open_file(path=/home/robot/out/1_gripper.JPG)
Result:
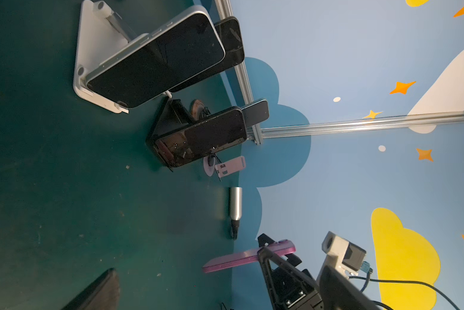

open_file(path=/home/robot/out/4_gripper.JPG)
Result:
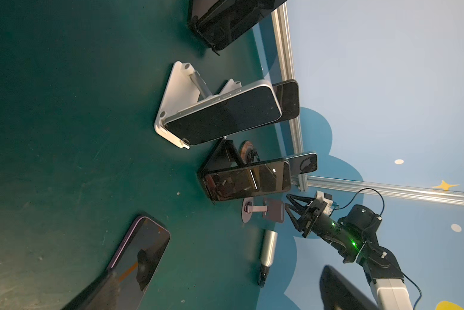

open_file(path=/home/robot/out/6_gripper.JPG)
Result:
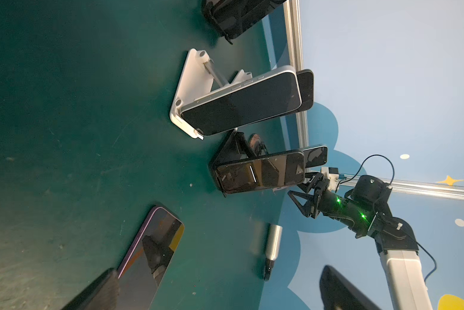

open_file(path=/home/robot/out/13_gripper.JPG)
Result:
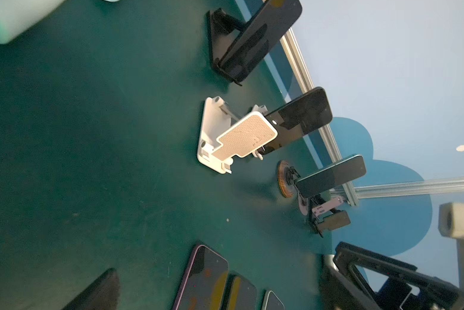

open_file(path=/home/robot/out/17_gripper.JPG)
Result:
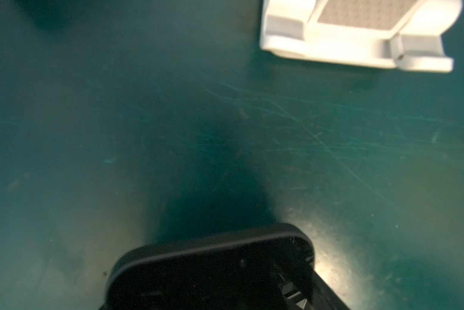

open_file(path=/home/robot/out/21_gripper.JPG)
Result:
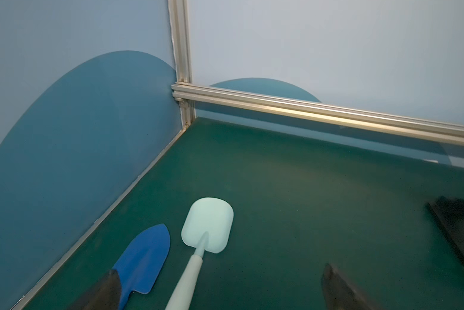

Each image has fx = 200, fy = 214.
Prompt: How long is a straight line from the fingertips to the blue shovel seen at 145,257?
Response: 217 mm

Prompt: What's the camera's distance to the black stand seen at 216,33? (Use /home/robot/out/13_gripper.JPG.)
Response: 372 mm

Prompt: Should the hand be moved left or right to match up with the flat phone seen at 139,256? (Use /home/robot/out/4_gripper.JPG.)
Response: left

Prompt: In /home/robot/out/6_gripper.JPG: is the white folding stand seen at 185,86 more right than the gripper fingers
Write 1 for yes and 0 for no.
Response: 0

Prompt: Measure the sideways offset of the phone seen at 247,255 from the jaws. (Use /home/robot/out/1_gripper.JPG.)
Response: 49 mm right

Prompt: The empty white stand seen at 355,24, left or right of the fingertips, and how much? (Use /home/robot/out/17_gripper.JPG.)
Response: 53 mm right

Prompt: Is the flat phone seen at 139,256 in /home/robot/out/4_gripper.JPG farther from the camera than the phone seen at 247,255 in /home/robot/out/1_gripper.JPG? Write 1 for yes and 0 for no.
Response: 0

